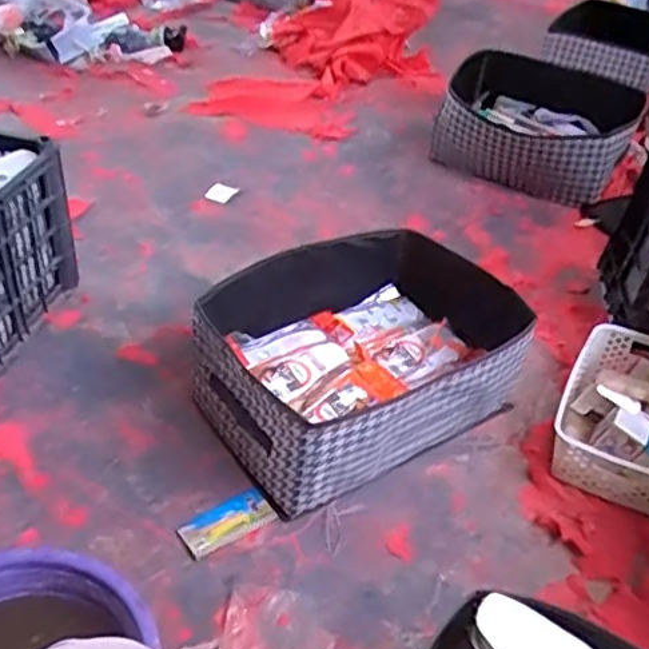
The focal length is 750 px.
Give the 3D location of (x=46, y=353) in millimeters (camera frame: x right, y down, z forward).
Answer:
(-454, 47, 1204)

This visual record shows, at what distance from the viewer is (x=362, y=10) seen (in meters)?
2.17

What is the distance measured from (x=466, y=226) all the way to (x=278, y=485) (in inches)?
34.15

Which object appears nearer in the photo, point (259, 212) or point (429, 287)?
point (429, 287)

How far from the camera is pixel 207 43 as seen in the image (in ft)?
7.16

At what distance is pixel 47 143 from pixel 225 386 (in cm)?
46.6

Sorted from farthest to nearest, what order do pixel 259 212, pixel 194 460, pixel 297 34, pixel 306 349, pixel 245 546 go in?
pixel 297 34 → pixel 259 212 → pixel 306 349 → pixel 194 460 → pixel 245 546

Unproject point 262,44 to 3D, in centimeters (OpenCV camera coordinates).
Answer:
(-18.7, -84.0, 223.9)

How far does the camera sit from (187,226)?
1.56 m

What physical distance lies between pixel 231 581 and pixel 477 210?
1.04 m

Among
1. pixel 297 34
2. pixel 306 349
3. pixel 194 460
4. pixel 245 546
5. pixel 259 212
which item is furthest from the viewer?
pixel 297 34

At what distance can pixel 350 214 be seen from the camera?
1.61 meters

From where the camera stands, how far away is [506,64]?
186.0 centimetres

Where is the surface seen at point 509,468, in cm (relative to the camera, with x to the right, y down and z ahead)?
(26.7, 20.8, 108.6)

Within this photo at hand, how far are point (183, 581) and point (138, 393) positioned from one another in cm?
33.9

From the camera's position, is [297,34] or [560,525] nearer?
[560,525]

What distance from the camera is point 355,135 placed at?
190.3 cm

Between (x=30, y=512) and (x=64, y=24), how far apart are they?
162.4cm

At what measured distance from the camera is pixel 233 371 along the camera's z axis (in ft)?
3.21

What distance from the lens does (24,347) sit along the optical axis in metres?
1.22

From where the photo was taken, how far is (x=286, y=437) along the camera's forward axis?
0.91 m

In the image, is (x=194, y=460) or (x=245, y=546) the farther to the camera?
(x=194, y=460)

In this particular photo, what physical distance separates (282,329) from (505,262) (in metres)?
0.56
